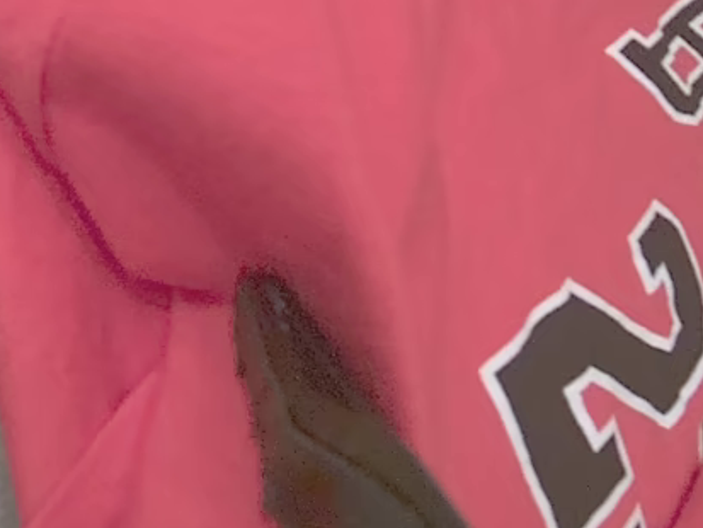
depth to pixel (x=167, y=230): 10.3 cm.
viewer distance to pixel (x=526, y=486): 15.8 cm.
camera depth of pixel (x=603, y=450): 17.7 cm.
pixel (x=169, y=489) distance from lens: 10.0 cm.
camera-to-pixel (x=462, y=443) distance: 14.8 cm.
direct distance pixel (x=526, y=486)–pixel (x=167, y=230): 8.5 cm.
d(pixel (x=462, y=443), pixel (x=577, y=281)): 4.8 cm.
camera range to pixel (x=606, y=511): 17.5 cm.
